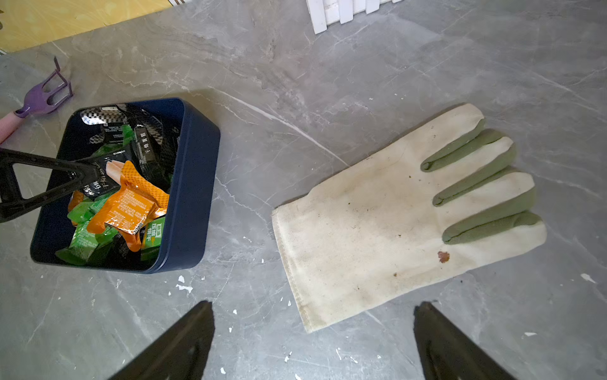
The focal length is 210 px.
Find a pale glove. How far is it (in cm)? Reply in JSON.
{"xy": [394, 213], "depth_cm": 22.2}
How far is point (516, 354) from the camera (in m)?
0.185
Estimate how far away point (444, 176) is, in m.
0.219
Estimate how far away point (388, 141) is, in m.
0.250
